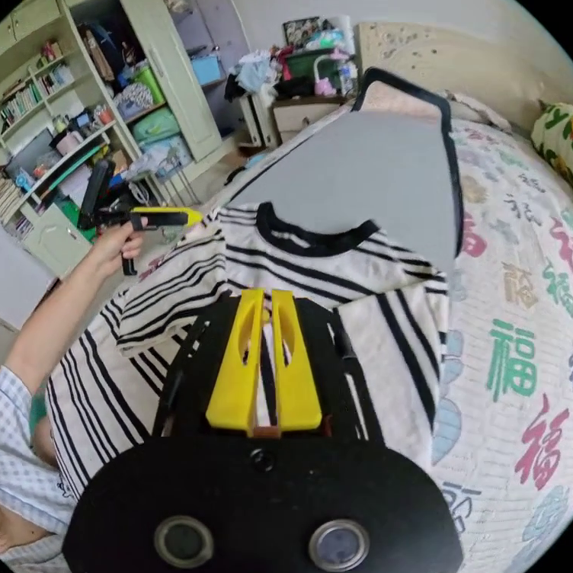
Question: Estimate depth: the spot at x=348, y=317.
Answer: 24.0 cm

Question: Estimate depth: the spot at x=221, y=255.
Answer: 33.8 cm

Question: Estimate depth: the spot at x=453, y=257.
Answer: 27.1 cm

